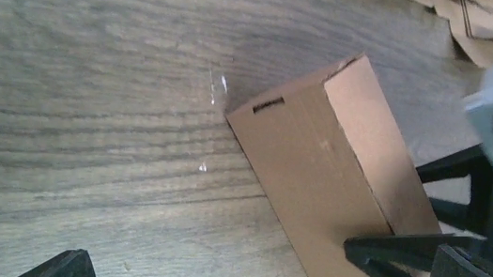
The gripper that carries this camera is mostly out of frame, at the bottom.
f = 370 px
- hmm, the box at (320, 139)... left of my hand or right?
- Right
- What forward advance puts the fingertips level with the box at (320, 139) (cm)?
- Roughly 11.5 cm
